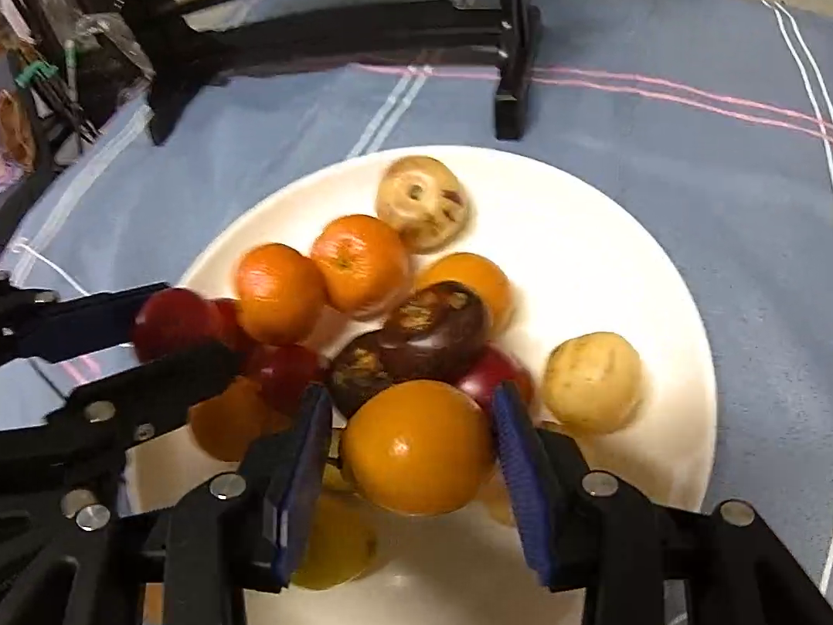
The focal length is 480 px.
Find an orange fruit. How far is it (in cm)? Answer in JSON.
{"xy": [419, 445], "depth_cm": 10.3}
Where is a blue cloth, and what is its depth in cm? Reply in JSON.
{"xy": [800, 267], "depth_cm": 17.6}
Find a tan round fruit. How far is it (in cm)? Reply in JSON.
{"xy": [595, 375], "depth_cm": 15.2}
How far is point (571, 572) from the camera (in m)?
0.063
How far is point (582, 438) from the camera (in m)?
0.165
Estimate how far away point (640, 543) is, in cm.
6.0
